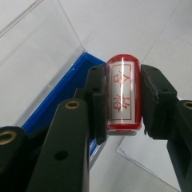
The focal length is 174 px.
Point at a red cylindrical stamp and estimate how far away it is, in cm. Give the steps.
Location: (123, 96)
Endpoints: (122, 54), (124, 130)
Size in the image = √((124 − 122)² + (130 − 54)²) = 76 px
Actual size ≈ 4.6 cm
Distance from the camera = focal length × actual size / size in the image = 174 × 4.6 / 76 = 10.5 cm
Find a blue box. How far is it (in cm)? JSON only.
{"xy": [61, 93], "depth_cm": 21.3}
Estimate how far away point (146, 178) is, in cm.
19.1
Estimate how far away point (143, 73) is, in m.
0.10
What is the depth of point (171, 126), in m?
0.09
